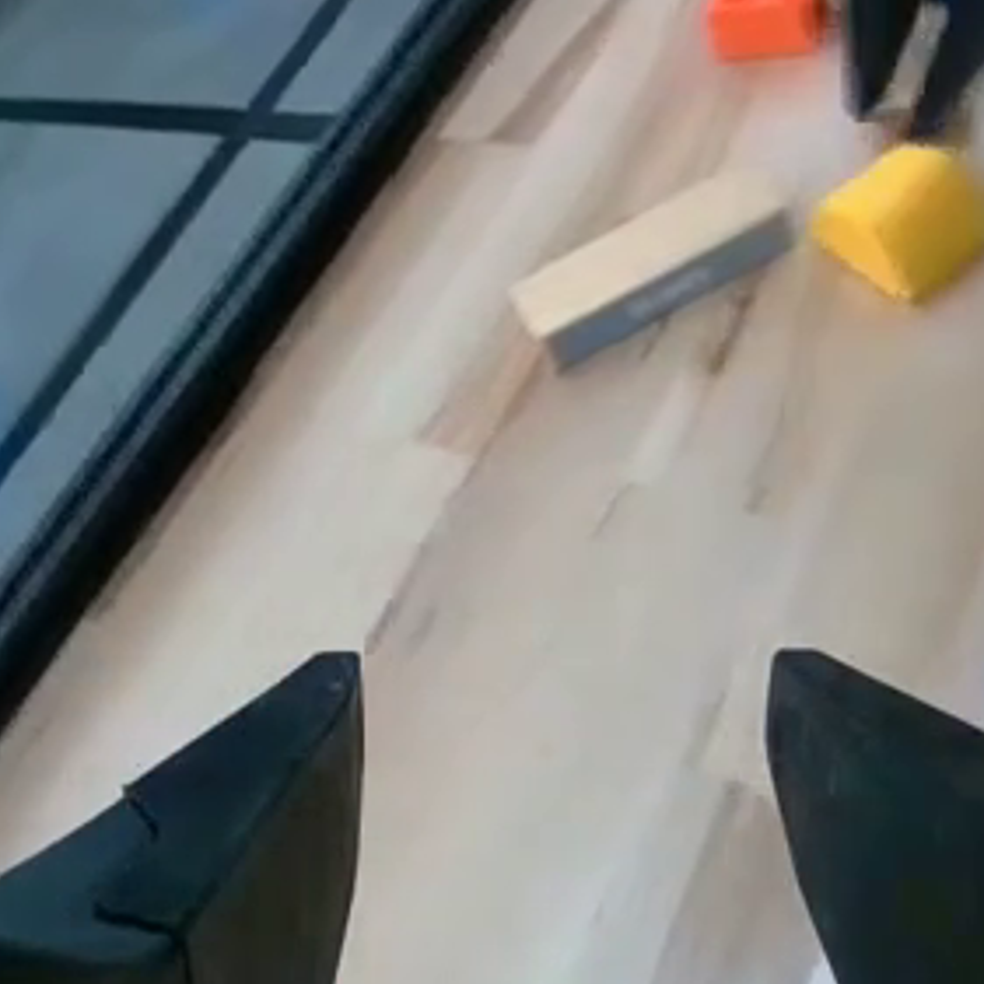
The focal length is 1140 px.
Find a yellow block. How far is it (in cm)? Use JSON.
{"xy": [905, 222], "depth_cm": 27.1}
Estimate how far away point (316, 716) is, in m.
0.089
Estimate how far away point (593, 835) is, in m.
0.243
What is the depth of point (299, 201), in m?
0.383
